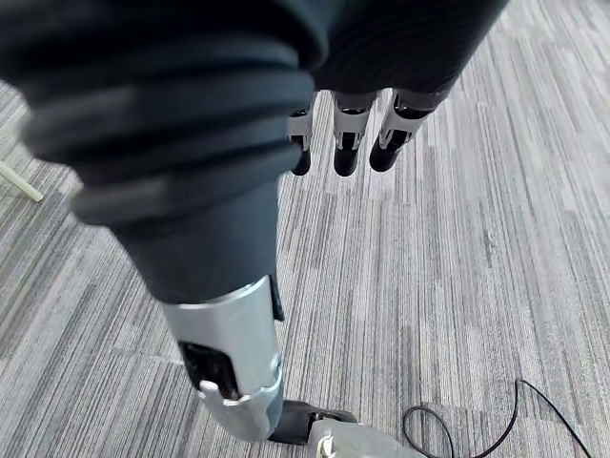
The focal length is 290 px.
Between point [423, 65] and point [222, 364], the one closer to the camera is point [423, 65].
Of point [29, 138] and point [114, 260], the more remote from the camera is point [114, 260].
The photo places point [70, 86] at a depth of 59 millimeters.
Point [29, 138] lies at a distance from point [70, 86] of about 17 millimeters.
